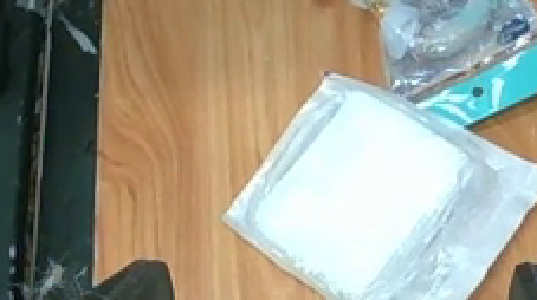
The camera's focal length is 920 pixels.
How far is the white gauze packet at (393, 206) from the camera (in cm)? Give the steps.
Physical span ≈ 10.6 cm
Edges: (286, 129), (486, 273)
Span in the image = √((486 - 286)² + (273 - 129)²) = 246 px
Depth = focal length × physical span / span in the image = 920 × 10.6 / 246 = 39.6 cm
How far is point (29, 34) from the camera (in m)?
0.469
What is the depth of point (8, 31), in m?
0.465
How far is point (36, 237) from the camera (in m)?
0.426
